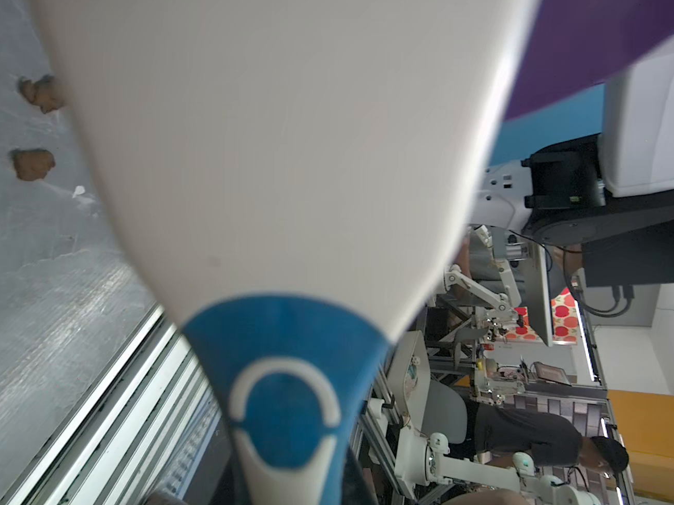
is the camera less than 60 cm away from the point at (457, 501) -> no
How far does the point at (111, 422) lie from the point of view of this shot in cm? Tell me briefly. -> Depth: 29.3 cm.
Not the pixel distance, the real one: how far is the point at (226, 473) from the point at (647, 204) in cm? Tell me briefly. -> 42.0 cm
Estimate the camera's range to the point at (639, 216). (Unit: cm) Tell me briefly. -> I'd estimate 36.3 cm.
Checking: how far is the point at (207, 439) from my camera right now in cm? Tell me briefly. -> It's roughly 38.5 cm from the lens.
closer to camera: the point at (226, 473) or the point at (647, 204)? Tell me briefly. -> I'd say the point at (226, 473).
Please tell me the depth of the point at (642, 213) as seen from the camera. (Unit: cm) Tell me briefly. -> It's about 36.1 cm away.
